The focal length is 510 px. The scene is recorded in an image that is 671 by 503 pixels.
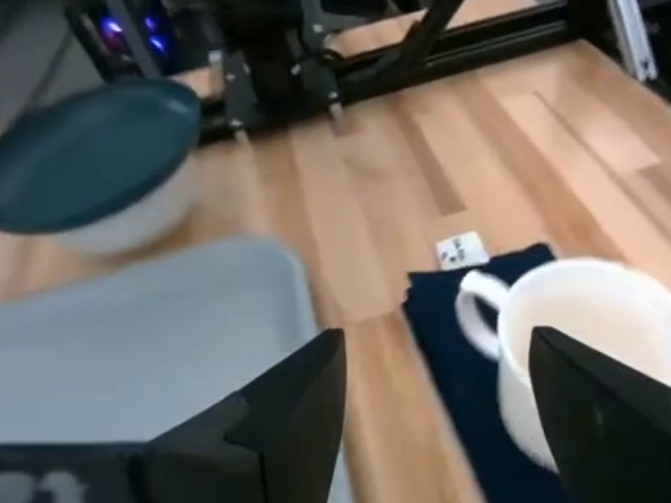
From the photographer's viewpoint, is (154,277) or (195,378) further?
(154,277)

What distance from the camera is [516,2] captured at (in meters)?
0.647

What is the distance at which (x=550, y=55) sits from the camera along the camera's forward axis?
0.561m

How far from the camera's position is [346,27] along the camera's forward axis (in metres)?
0.701

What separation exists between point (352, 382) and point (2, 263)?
0.378 m

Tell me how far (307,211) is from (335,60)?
232mm

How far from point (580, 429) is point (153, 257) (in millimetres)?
448

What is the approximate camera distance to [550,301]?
243 mm

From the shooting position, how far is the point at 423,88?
0.573 meters

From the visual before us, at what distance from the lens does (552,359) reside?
8.8cm

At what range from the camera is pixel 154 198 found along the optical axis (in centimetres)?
41.6

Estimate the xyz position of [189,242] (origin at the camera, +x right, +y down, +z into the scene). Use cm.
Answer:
(-13.1, -0.8, 48.2)

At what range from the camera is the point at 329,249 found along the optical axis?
0.434 m

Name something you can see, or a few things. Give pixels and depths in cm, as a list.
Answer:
- mug (601, 308): 23.4 cm

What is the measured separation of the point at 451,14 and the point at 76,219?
1.330ft

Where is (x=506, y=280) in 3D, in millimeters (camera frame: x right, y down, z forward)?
(123, 21, 355)

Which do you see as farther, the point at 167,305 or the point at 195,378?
the point at 167,305
